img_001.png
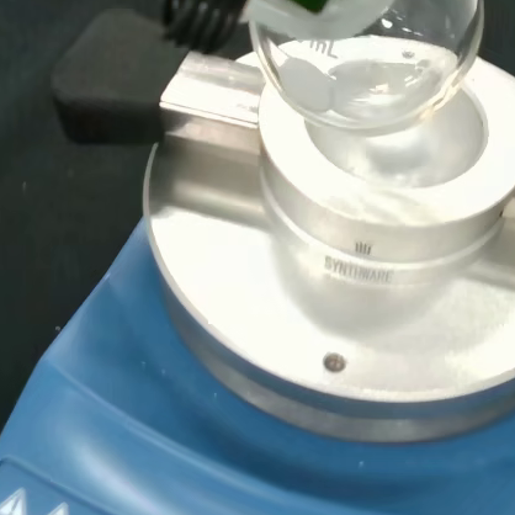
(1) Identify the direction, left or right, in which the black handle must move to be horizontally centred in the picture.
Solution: right
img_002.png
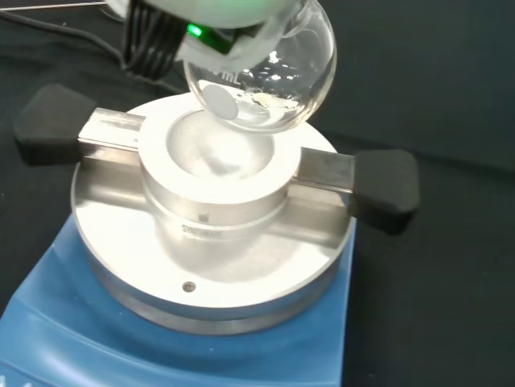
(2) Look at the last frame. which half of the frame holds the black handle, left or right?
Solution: right
